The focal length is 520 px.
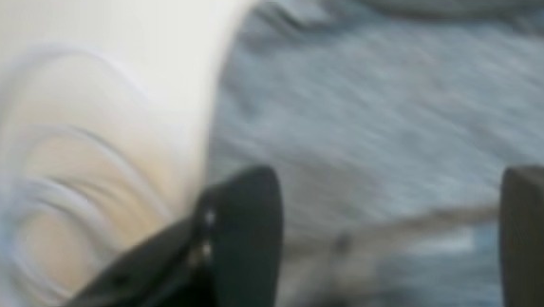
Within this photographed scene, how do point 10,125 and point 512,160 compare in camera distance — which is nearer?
point 512,160

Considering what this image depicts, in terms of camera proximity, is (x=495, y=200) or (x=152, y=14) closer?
(x=495, y=200)

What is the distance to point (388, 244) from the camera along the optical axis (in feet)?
0.744

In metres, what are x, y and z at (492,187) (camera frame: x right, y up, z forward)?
(0.092, -0.013, 0.205)

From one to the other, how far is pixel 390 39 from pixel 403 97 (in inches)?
0.98

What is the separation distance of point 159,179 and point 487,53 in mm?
179

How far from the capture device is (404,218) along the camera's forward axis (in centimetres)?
22.6

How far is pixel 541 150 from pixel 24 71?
281mm

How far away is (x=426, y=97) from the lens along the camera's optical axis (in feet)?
0.722

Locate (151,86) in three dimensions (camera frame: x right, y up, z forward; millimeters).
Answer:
(-58, 33, 294)

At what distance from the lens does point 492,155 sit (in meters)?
0.206

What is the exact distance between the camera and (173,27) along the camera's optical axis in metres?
0.284

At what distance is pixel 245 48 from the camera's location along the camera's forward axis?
0.871ft

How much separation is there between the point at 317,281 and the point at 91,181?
0.466 feet

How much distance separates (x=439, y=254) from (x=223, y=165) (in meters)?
0.119

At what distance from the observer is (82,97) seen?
1.037ft

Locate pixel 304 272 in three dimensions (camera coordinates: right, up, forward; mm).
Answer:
(16, -59, 255)

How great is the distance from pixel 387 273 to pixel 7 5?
255 millimetres

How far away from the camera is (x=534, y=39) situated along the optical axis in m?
0.194

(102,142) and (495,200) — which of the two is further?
(102,142)

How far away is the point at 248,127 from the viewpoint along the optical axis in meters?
0.269
